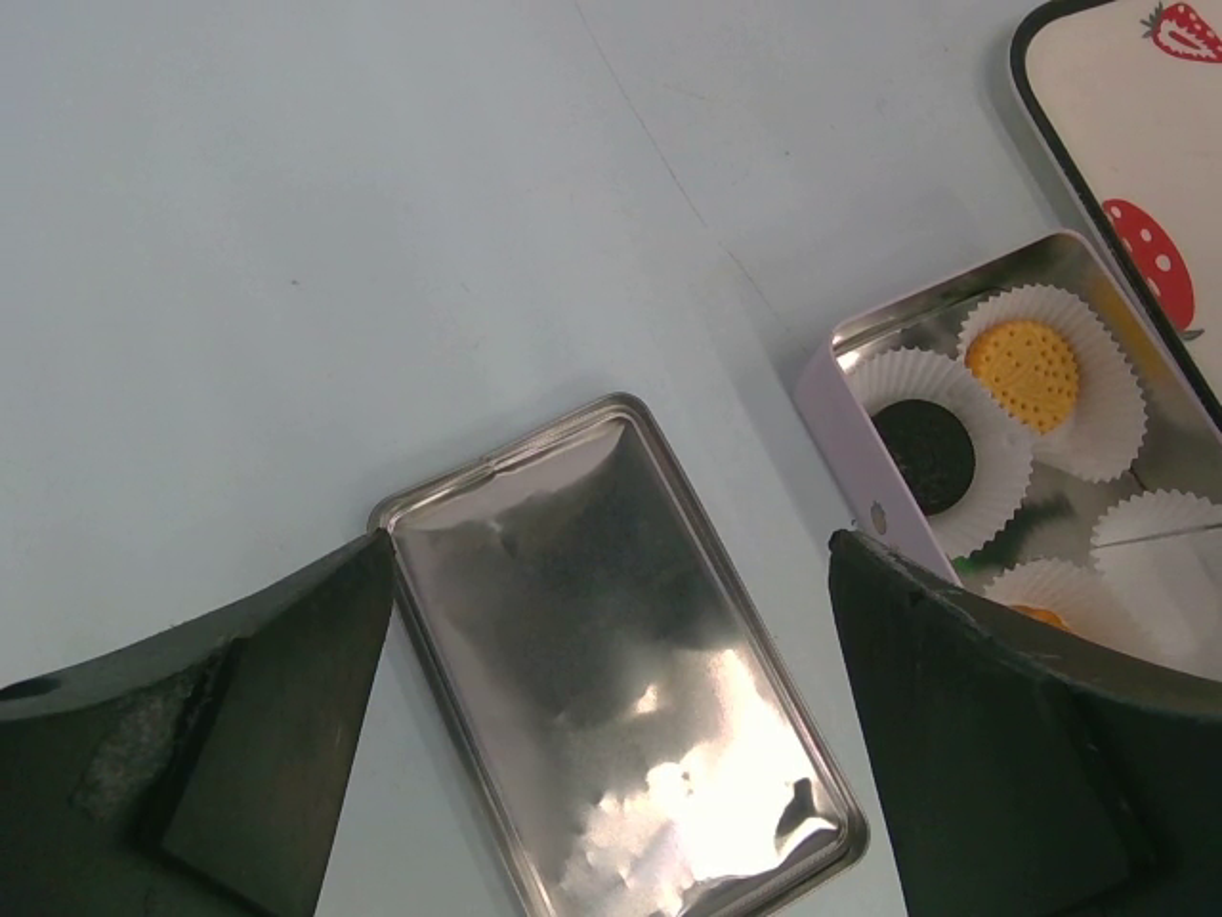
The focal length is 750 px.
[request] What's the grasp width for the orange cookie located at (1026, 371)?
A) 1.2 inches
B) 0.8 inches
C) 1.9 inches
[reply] C)
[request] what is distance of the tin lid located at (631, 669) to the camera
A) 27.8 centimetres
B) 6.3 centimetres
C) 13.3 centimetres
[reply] A)
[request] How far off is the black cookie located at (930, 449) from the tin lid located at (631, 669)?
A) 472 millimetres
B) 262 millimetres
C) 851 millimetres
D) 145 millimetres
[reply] D)
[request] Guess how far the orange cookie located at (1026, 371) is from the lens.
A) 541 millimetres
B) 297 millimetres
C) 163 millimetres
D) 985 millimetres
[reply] B)
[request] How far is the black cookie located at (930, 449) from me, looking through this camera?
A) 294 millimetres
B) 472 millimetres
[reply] A)
